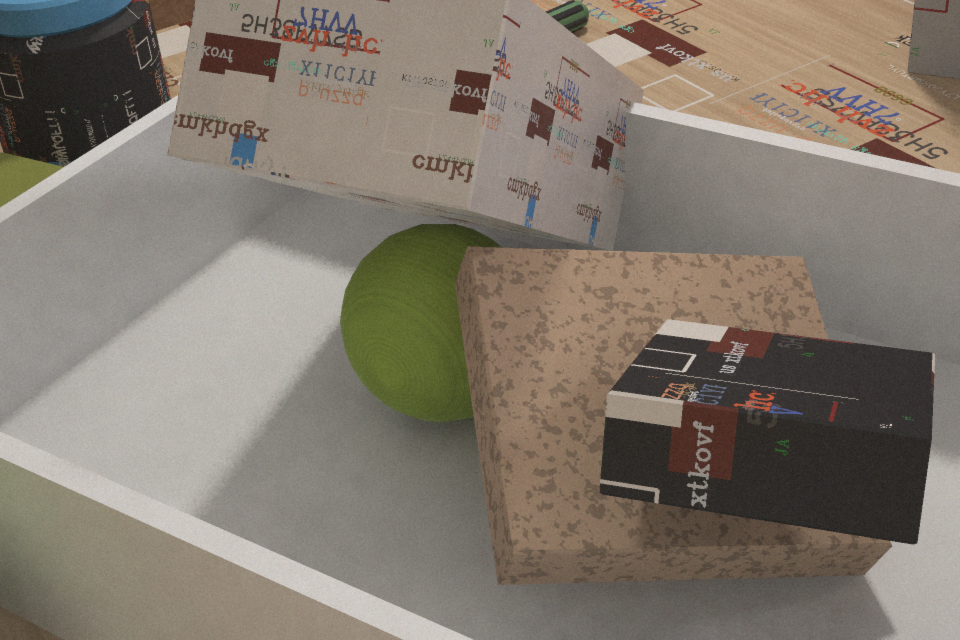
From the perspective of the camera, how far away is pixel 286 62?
16.86 inches

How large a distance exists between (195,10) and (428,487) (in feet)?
0.57

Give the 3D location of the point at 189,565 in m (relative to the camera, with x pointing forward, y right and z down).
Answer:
(0.388, -0.076, 0.064)

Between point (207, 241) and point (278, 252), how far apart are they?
3.0 centimetres

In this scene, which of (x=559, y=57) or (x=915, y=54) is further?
(x=915, y=54)

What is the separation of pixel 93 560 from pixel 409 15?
178 millimetres

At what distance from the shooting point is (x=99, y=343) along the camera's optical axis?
0.58m

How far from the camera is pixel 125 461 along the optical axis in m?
0.52

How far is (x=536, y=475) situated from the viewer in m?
0.42

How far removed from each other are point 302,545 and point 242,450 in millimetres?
56

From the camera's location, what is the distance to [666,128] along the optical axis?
1.786ft

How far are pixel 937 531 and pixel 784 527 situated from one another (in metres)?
0.07

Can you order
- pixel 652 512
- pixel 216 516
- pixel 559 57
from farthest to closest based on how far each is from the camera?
1. pixel 216 516
2. pixel 559 57
3. pixel 652 512

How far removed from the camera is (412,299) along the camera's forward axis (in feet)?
1.58

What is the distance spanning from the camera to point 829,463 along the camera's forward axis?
1.154 feet

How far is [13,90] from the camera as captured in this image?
629 millimetres

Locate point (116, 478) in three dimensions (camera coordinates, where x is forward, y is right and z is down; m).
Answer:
(0.514, -0.126, 0.055)

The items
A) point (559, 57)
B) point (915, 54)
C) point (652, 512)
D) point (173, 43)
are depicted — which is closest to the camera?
point (652, 512)

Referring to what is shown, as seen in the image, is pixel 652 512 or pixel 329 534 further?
pixel 329 534

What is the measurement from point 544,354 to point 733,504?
0.10m

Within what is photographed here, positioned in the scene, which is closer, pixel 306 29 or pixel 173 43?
pixel 306 29

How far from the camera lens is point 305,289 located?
0.60 meters

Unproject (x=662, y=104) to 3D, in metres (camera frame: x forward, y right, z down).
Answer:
(0.710, 0.088, -0.103)
